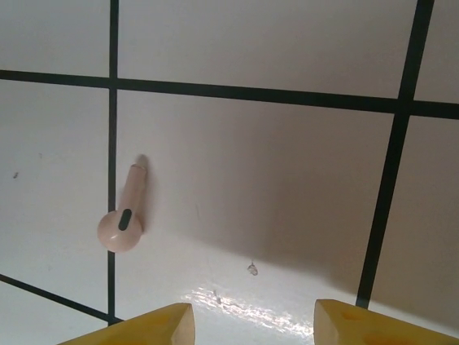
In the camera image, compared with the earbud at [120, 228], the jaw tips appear lower.
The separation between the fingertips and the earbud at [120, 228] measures 0.055 m.
